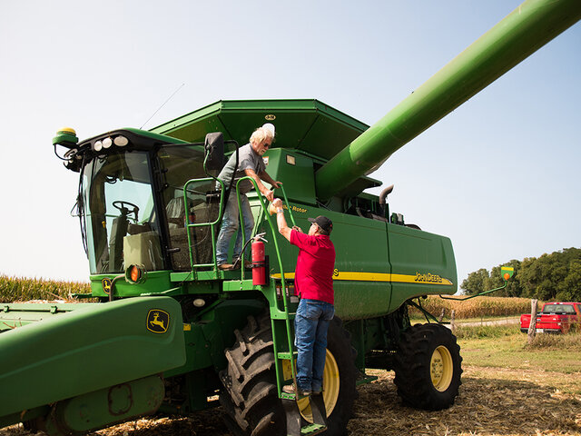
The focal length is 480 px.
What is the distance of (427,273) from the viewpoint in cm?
723

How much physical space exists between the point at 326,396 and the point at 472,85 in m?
3.35

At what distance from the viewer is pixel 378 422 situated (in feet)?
18.3

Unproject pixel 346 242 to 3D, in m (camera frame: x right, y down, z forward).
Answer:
(0.66, 0.28, 5.66)

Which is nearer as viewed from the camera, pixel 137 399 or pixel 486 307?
pixel 137 399

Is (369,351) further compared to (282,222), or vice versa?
(369,351)

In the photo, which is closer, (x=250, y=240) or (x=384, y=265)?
(x=250, y=240)

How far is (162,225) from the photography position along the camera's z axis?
456 cm

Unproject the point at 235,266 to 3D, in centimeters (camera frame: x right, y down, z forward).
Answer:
(-50, 44, 431)

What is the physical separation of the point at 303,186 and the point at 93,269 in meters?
2.46

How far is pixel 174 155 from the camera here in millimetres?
4748

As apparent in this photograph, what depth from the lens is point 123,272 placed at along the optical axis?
468 centimetres

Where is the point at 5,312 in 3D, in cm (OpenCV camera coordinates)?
(-280, 93, 464)

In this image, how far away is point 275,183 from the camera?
4651 mm

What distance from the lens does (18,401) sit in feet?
8.99

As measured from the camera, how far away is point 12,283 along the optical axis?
13.4 metres

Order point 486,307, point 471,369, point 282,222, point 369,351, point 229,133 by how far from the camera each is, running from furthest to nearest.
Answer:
point 486,307, point 471,369, point 369,351, point 229,133, point 282,222

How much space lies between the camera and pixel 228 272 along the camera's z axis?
13.9 feet

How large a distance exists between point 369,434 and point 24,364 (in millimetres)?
3629

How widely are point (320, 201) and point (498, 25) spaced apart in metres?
2.69

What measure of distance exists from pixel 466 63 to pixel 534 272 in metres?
63.0

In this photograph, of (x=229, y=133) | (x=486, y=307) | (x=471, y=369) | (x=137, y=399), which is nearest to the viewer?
(x=137, y=399)

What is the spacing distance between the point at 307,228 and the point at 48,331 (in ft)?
9.37
